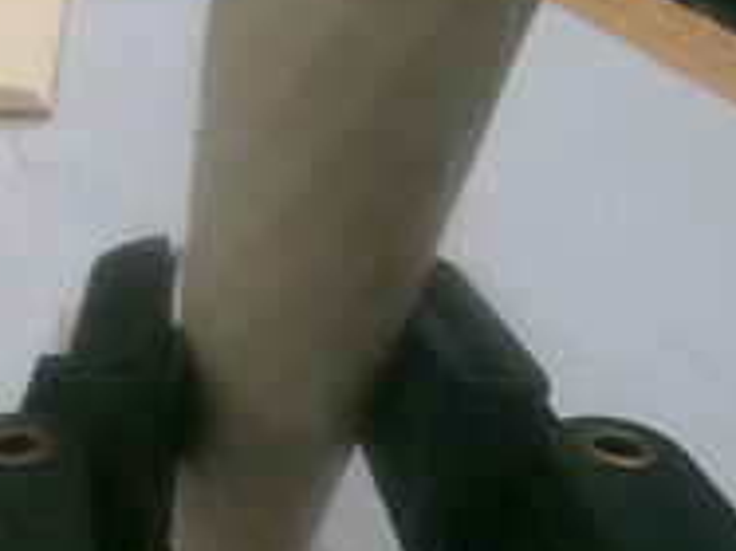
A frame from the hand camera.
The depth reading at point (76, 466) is 0.064 m.
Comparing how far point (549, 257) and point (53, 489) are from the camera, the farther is point (549, 257).
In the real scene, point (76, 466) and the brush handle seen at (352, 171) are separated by 0.032 m, point to point.
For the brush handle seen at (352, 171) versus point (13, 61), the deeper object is point (13, 61).
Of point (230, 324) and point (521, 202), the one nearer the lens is point (230, 324).
